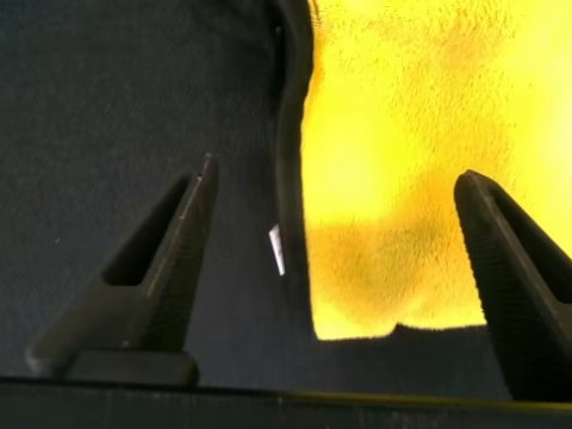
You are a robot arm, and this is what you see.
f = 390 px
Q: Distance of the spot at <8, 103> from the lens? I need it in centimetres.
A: about 16.1 centimetres
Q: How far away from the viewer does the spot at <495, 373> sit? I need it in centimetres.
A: about 19.2 centimetres
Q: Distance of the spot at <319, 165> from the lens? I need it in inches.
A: about 5.6 inches
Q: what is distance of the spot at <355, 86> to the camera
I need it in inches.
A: about 5.4 inches
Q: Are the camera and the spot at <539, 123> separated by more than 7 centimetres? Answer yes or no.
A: yes
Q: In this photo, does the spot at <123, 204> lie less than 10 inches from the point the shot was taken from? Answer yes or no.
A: yes
